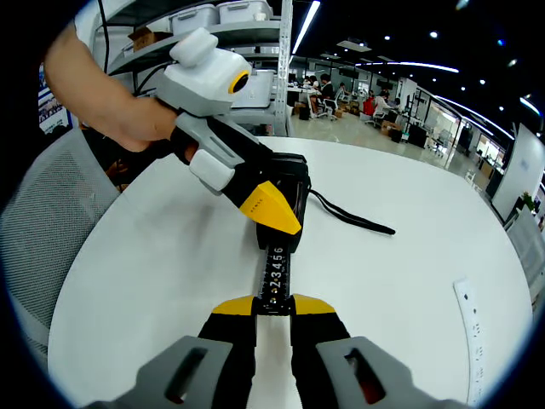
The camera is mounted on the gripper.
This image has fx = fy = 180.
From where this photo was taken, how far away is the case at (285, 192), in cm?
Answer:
It's roughly 17.5 centimeters from the lens.
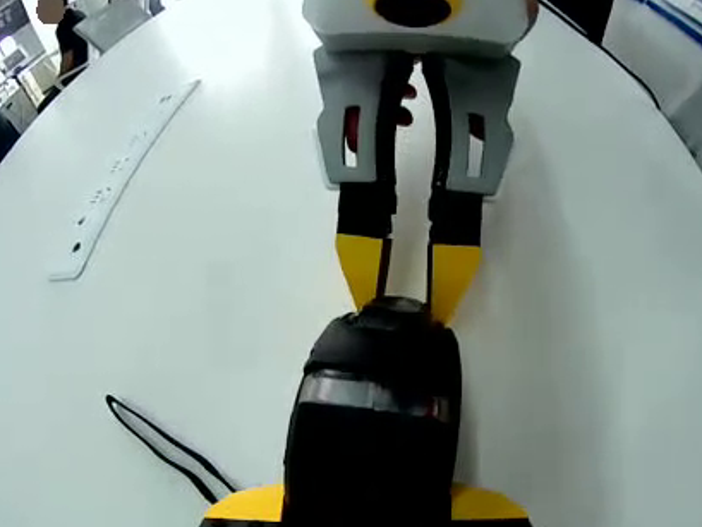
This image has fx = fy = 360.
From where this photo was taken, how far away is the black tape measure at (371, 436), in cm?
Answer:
It's roughly 7.6 centimeters from the lens.
